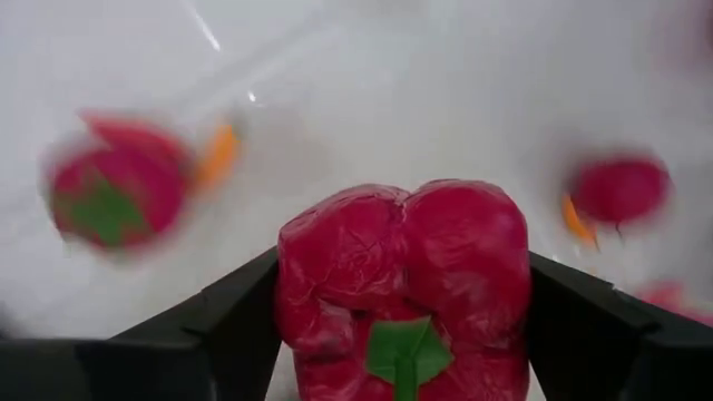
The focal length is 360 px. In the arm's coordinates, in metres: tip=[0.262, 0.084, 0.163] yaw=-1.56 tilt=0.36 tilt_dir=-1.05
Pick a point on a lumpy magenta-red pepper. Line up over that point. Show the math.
Lumpy magenta-red pepper: pixel (403, 277)
Where the gripper would land: (392, 267)
Error right in the image ≈ -0.011 m (measured in the arm's xy plane; from this camera angle, the point appears right of the landing spot)
Error up in the image ≈ 0.009 m (measured in the arm's xy plane; from this camera angle, the point appears below the landing spot)
Image right, in the arm's axes = (cos(yaw), sin(yaw)) = (cos(-1.56), sin(-1.56)) = (0.011, -1.000)
Image up, in the arm's axes = (-sin(yaw), cos(yaw)) = (1.000, 0.011)
Move = error right × image right + error up × image up = -0.011 × (0.011, -1.000) + 0.009 × (1.000, 0.011) = (0.009, 0.011) m
Goal = tip + move = (0.262, 0.084) + (0.009, 0.011) = (0.271, 0.095) m
Length of the move = √(0.009² + 0.011²) = 0.014 m
Already lined up (within 0.02 m)? 0.014 < 0.02, so yes
